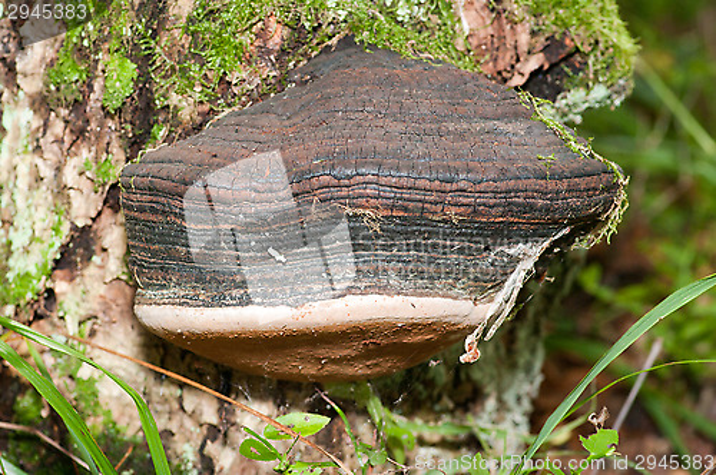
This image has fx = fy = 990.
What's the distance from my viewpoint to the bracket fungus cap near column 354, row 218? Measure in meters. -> ~0.371 m
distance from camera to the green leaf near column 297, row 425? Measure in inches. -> ~15.4 in
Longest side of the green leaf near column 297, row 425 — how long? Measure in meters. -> ~0.027 m
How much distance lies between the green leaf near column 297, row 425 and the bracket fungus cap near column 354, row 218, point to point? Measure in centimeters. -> ~8.8 cm
